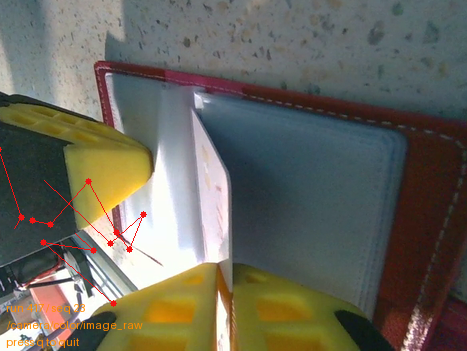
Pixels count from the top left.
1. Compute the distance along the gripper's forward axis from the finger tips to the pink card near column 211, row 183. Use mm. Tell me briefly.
17 mm ahead.
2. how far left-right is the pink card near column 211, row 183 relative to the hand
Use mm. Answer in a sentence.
My estimate is 4 mm left.
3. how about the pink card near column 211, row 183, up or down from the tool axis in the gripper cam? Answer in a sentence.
It has to go up to point at the pink card near column 211, row 183.
